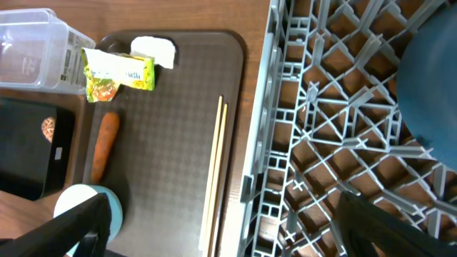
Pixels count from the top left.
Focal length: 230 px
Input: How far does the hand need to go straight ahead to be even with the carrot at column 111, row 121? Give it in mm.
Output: around 299 mm
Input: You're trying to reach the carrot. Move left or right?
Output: left
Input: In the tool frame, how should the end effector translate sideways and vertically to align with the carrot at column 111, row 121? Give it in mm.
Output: 203 mm to the left, 86 mm down
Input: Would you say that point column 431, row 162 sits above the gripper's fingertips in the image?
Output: yes
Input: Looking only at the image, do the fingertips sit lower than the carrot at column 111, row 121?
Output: yes
